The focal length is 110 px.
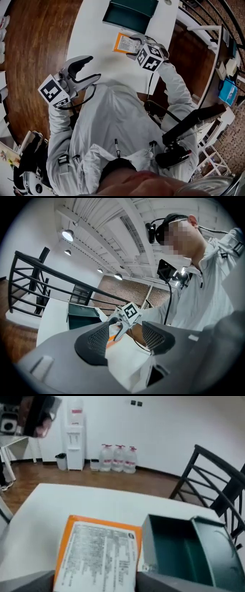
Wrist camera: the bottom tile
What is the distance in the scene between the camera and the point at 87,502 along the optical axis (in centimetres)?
31.7

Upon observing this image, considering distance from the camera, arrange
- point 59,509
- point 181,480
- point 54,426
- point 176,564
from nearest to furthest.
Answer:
point 176,564 → point 59,509 → point 181,480 → point 54,426

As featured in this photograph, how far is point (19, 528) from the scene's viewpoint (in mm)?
186

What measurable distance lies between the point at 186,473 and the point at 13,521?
151.0cm

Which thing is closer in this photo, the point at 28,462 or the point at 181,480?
the point at 181,480

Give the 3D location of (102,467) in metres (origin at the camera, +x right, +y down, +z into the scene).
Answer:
(-0.393, -0.545, 2.179)

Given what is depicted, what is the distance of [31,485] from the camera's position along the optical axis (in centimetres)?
150.0

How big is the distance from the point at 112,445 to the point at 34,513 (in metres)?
2.189

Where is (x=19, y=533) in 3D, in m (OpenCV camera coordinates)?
(-0.250, 0.083, 0.178)

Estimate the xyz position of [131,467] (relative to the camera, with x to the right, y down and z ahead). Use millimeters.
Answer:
(191, -561, 2342)

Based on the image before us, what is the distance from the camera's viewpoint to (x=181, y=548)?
0.252 metres

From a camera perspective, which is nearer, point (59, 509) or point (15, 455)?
point (59, 509)

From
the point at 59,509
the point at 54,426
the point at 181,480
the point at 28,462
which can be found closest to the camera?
the point at 59,509

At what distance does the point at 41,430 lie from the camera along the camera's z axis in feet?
0.535

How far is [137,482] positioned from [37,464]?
7.351 ft

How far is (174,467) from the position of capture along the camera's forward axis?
102.03 inches

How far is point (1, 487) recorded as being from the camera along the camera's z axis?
4.188 ft

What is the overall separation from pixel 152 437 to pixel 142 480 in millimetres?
900

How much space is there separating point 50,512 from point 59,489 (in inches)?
4.41

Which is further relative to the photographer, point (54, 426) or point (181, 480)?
point (54, 426)

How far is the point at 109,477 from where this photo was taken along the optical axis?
2.052 metres

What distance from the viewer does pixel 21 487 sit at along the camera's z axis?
1.415 meters

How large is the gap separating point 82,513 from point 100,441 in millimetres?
2155
